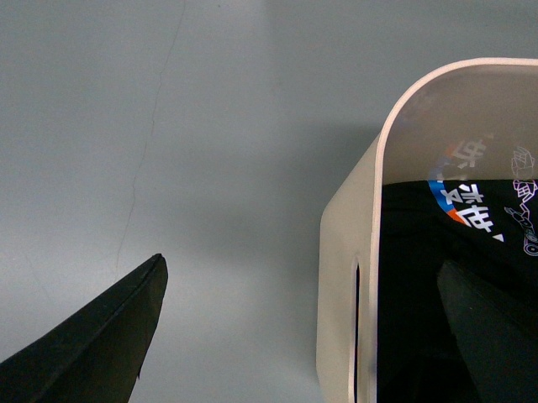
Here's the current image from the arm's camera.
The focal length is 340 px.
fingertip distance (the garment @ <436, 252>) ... 261mm
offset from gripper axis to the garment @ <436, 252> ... 148mm right and 128mm down
